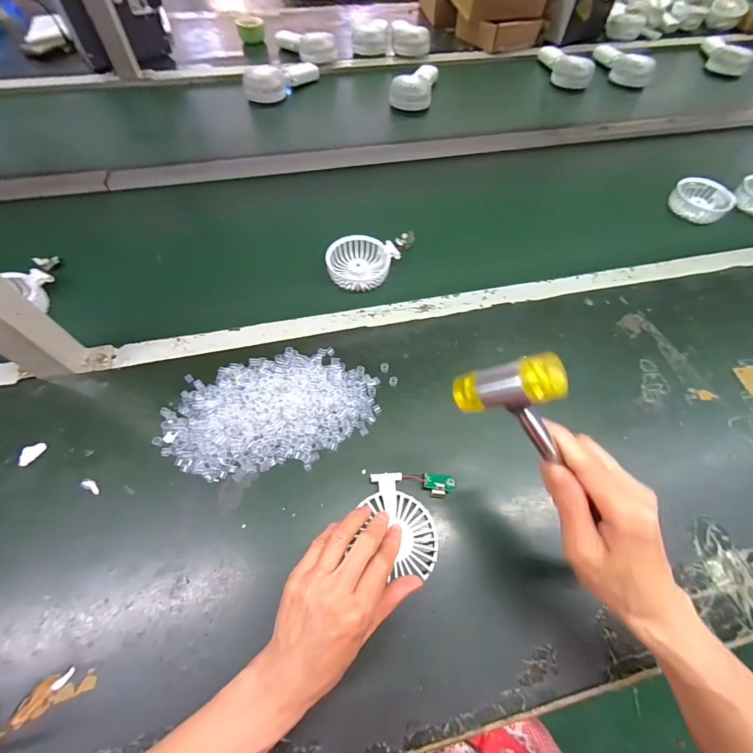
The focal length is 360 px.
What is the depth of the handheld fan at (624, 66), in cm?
90.6
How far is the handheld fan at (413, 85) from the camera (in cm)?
82.6
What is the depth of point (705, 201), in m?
0.631
